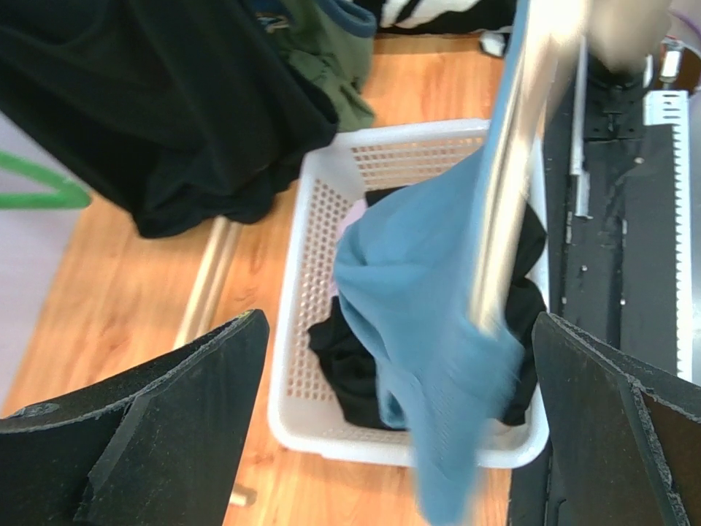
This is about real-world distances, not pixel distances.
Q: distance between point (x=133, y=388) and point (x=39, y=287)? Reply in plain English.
The direct distance between point (x=133, y=388) and point (x=39, y=287) works out to 79.9 centimeters.
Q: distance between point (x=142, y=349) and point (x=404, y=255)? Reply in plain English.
The direct distance between point (x=142, y=349) and point (x=404, y=255) works out to 43.8 centimeters.
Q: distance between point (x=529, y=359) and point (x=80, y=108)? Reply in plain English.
The direct distance between point (x=529, y=359) and point (x=80, y=108) works out to 54.1 centimeters.
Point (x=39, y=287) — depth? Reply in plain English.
The scene depth at point (x=39, y=287) is 76.5 centimeters.
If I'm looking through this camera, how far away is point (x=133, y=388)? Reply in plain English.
The distance from the camera to point (x=133, y=388) is 9.0 centimeters.
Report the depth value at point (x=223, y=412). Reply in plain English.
From the viewpoint of this photo, point (x=223, y=412) is 11.7 centimeters away.
